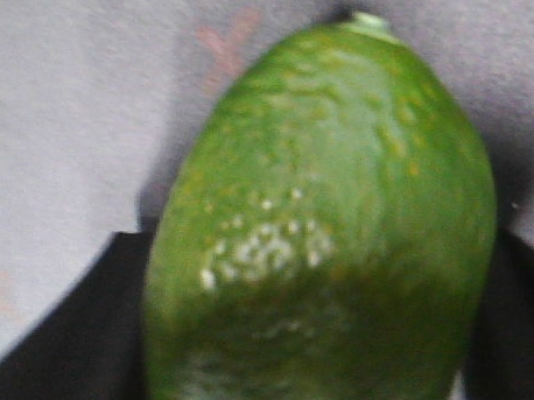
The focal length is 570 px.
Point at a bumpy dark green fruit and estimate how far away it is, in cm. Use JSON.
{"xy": [323, 247], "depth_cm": 7.4}
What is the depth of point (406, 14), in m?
0.107
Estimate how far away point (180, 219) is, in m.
0.083
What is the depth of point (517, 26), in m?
0.105
